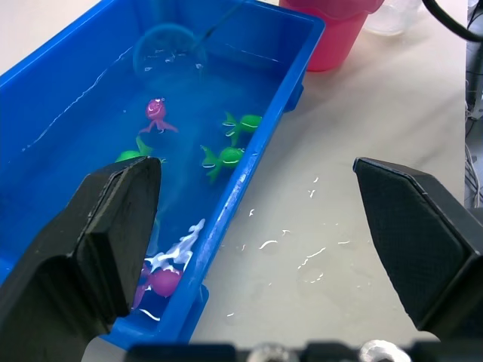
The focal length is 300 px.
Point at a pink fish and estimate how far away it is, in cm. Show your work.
Location: (155, 109)
Endpoints: (158, 99), (158, 130)
Span in pixels = 130 − 99 = 31 px
Physical span ≈ 2.8 cm
Depth = focal length × physical span / span in pixels = 300 × 2.8 / 31 = 27.1 cm
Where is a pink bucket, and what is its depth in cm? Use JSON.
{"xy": [344, 16], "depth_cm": 30.3}
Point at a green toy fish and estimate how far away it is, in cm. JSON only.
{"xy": [141, 148], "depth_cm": 25.4}
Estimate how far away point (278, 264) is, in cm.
24.0
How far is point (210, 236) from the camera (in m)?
0.166
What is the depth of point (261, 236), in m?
0.251
